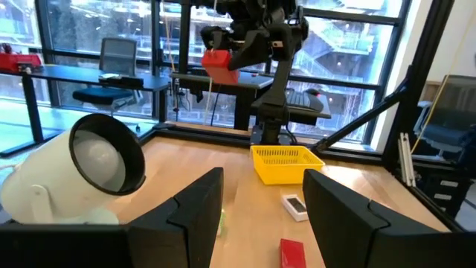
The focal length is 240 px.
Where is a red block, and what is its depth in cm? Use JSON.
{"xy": [217, 58], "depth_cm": 40.2}
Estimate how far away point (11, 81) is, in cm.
333.6
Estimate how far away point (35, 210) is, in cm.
26.9
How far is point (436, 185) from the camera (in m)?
0.705
